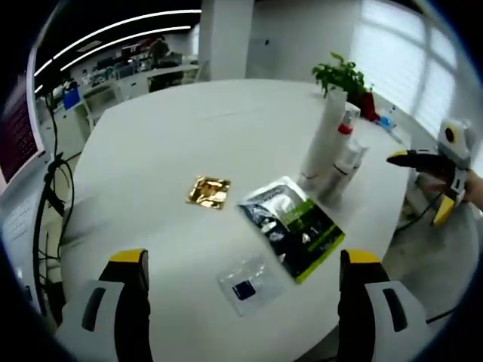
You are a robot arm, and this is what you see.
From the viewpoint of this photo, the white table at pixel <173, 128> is 425 millimeters away.
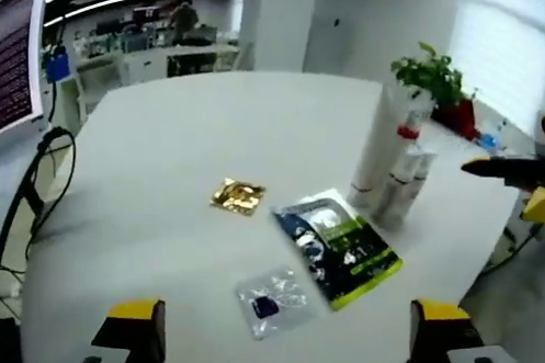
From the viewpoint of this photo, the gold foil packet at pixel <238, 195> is 331 millimeters away.
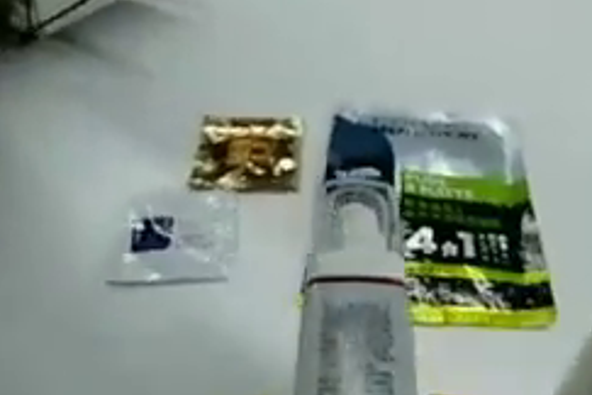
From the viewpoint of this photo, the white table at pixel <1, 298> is 215 millimeters away.
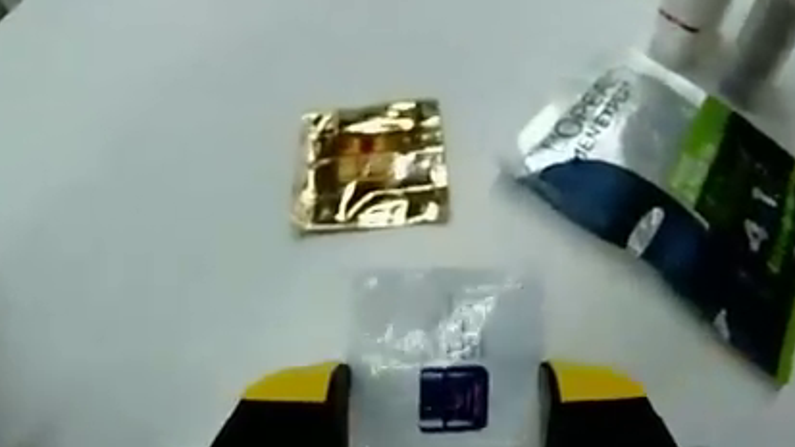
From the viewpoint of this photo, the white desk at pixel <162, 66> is 222 millimeters away.
